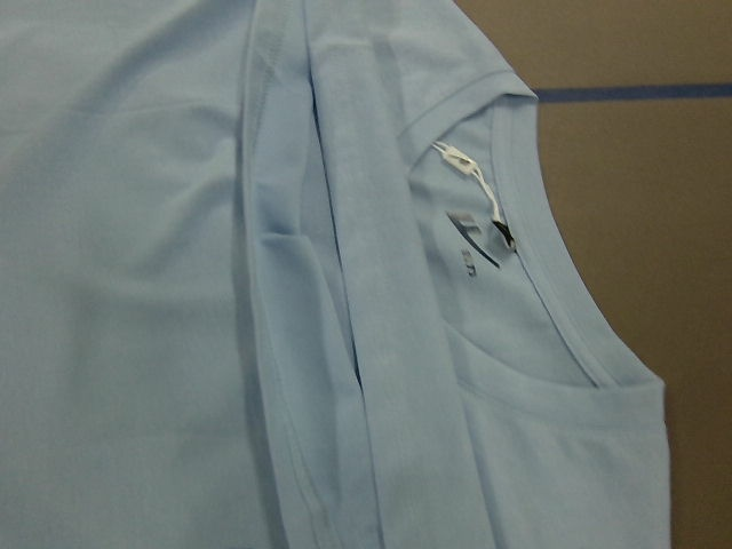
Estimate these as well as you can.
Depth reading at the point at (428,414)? Estimated at 22.8 centimetres.
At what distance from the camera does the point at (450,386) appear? Approximately 23.2 centimetres.
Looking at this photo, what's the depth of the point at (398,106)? The depth is 29.4 centimetres.
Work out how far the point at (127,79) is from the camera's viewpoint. 30.2 centimetres or so.
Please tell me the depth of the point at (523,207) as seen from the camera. 26.9 centimetres from the camera.
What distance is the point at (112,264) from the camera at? 25.6 centimetres.
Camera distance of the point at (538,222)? 26.6 centimetres from the camera.
